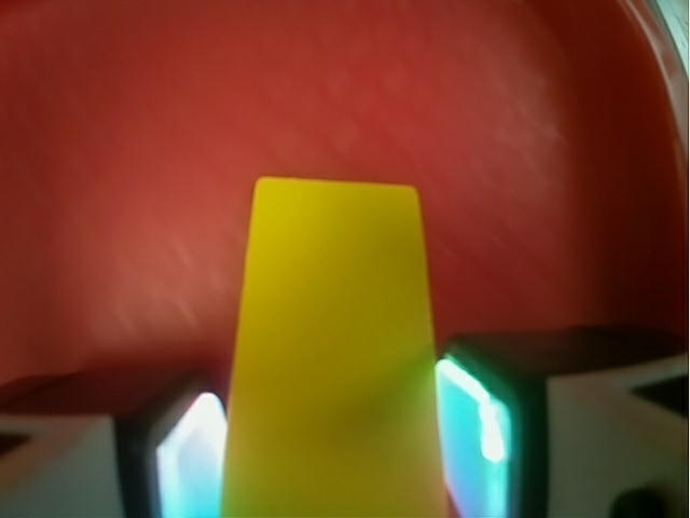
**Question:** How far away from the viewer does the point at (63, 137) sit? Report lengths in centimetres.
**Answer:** 7.1 centimetres

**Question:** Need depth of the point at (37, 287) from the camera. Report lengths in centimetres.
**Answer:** 7.0 centimetres

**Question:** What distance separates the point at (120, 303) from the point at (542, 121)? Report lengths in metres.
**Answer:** 0.100 metres

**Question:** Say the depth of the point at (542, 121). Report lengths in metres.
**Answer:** 0.077 metres

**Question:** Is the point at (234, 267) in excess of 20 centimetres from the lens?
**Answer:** No

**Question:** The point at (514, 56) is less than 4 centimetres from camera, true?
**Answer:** No

